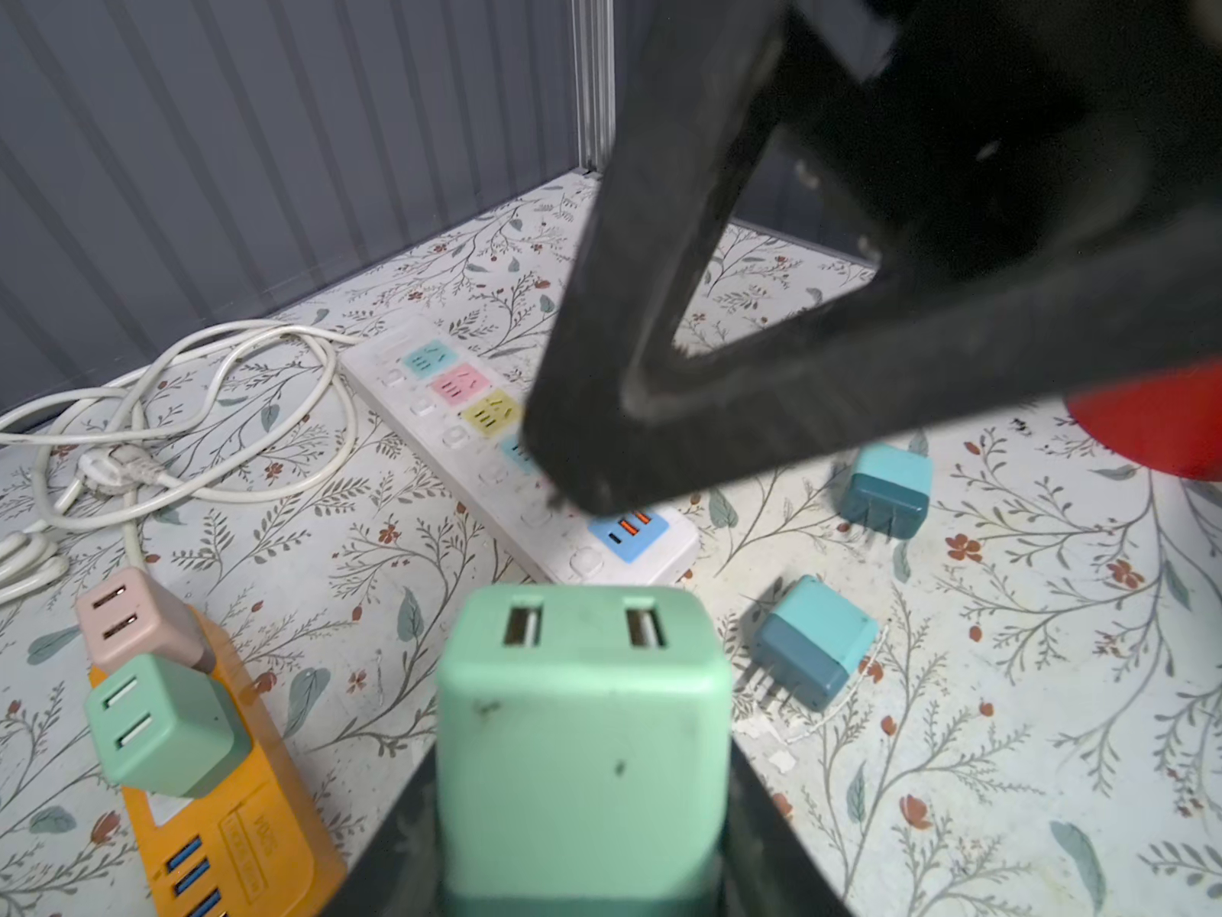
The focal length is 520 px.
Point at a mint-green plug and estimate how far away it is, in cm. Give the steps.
Position in the image: (583, 715)
Endpoints: (437, 751), (729, 751)
Size in the image = 729 - 437 = 292 px
Actual size: about 3.8 cm
Distance = focal length * actual size / size in the image = 520 * 3.8 / 292 = 6.8 cm
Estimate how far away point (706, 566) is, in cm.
29.8
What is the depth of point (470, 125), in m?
0.61
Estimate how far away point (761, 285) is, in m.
0.49
